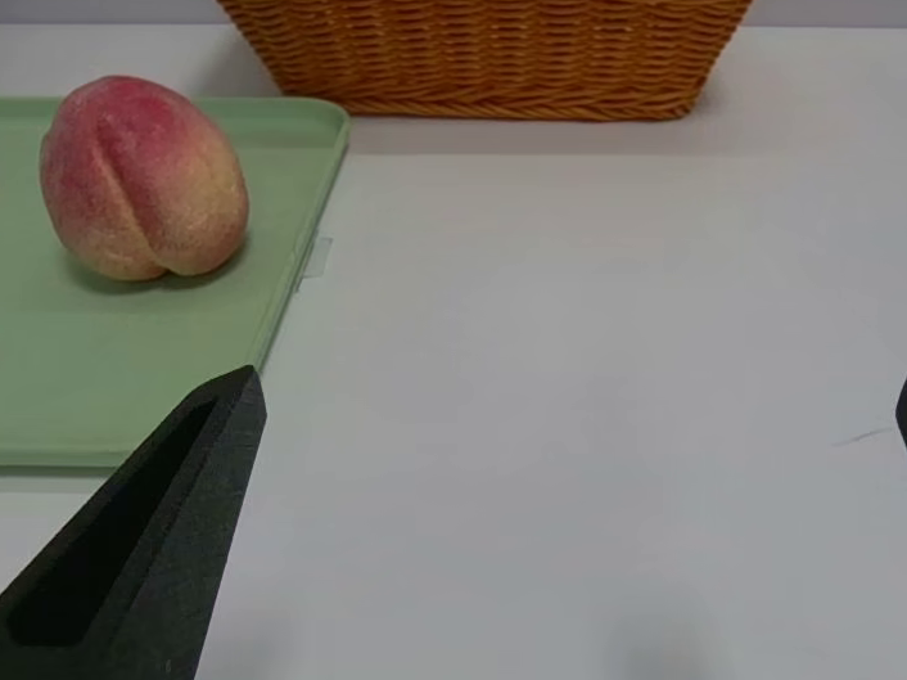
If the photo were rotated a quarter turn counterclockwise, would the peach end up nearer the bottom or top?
bottom

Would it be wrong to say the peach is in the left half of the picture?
no

